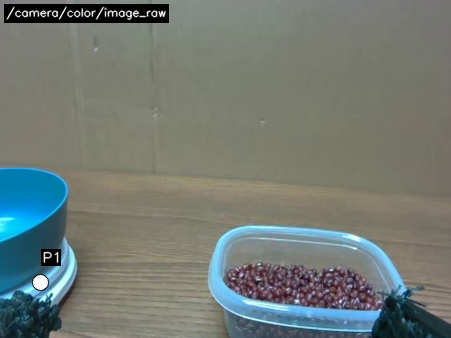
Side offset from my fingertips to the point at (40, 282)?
left: 16.1 cm
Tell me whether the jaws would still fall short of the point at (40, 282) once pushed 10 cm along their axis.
yes
